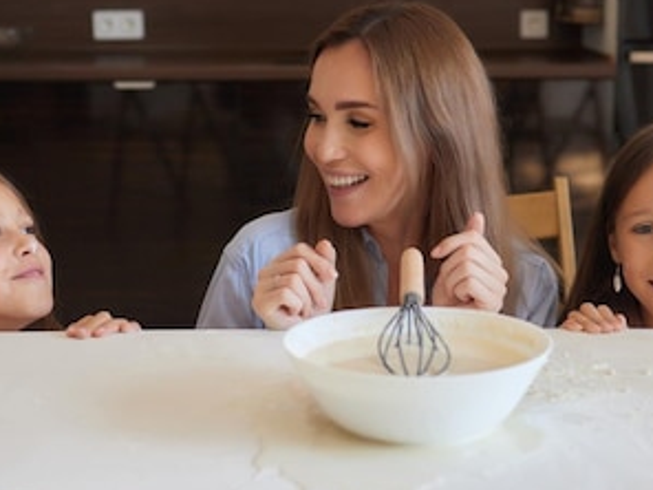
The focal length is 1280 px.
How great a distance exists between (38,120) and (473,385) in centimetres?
280

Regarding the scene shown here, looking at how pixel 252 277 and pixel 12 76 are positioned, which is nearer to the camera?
pixel 252 277

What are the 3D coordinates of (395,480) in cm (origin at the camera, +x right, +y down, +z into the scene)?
(5, 17, 92)

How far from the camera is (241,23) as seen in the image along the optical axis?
4.04m

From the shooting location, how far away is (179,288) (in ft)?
12.0

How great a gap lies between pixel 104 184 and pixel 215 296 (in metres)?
1.97

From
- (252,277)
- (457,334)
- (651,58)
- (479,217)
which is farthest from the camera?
(651,58)

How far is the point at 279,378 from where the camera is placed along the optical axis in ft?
3.85

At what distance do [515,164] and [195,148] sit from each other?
88 centimetres

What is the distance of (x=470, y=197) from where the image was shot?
166 centimetres

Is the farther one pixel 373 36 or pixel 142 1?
pixel 142 1

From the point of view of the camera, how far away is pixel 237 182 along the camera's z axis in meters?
3.56

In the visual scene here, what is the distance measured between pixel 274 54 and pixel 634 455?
311 cm

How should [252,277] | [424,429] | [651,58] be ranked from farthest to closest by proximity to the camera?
[651,58]
[252,277]
[424,429]

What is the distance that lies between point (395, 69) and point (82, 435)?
28.9 inches

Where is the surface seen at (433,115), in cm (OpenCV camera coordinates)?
(14, -16, 163)

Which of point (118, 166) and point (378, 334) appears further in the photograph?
point (118, 166)

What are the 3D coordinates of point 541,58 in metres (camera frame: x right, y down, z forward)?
(0.62, -0.54, 3.66)

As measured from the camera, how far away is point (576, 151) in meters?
3.50

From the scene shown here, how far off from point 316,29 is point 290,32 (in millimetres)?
87

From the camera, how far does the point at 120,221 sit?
142 inches

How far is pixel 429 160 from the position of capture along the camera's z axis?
64.6 inches

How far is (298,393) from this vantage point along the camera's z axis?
3.70 feet
